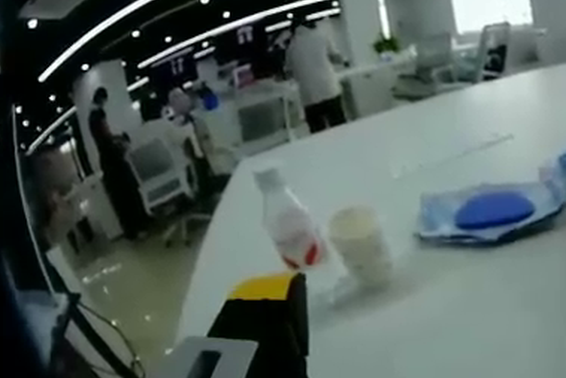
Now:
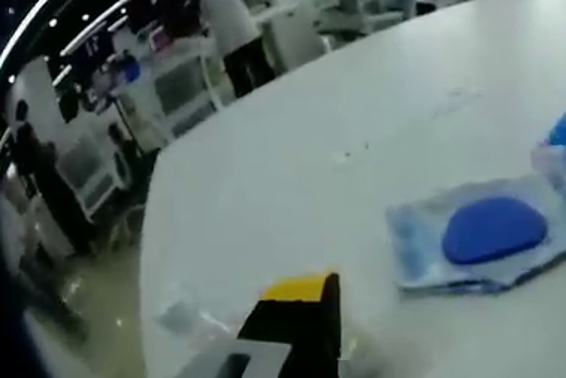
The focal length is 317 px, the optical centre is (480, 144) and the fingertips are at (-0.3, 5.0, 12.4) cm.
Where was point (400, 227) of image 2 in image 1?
[429, 202]
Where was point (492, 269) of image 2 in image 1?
[486, 231]
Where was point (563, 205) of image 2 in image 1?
[550, 197]
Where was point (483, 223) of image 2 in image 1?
[487, 205]
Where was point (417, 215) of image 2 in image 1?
[442, 198]
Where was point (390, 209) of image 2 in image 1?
[424, 195]
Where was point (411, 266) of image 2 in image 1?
[428, 224]
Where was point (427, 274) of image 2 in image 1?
[439, 229]
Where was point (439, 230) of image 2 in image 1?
[455, 207]
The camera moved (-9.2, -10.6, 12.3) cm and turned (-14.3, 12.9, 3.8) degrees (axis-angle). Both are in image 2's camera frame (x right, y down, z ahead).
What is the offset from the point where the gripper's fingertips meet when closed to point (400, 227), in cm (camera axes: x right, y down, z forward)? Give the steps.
Same point in image 1: (429, 202)
Lens distortion: small
Without the rotation = (429, 202) rotated by (14.3, -12.9, -3.8) degrees = (354, 129)
Parallax in y = 129 - 227 = -98 px
Pixels from centre = 129 - 144 = -15 px
Depth = (focal length × move down - pixels from centre × move ahead) / parallax = (317 × (-10.6) - (-15) × 12.3) / (-98) = (-3360.2 - (-184.5)) / (-98) = -3175.7 / (-98) = 32.4 cm
Right of the camera ≈ -8.5 cm
Down from the camera ≈ 8.9 cm
Offset = (right, down, depth) - fingertips = (-8.5, 8.9, 32.4) - (-0.3, 5.0, 12.4) = (-8.2, 3.9, 20.0) cm
If I closed now, would that point be between the fingertips? no
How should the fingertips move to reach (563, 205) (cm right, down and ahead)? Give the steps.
Same point in image 1: (550, 197)
Lens distortion: small
Without the rotation = (550, 197) rotated by (14.3, -12.9, -3.8) degrees = (478, 114)
Parallax in y = 114 - 205 = -91 px
Pixels from centre = 114 - 144 = -30 px
Depth = (focal length × move down - pixels from centre × move ahead) / parallax = (317 × (-10.6) - (-30) × 12.3) / (-91) = (-3360.2 - (-369)) / (-91) = -2991.2 / (-91) = 32.9 cm
Right of the camera ≈ 9.0 cm
Down from the camera ≈ 6.5 cm
Offset = (right, down, depth) - fingertips = (9.0, 6.5, 32.9) - (-0.3, 5.0, 12.4) = (9.3, 1.5, 20.5) cm
If I closed now, would that point be between the fingertips? no
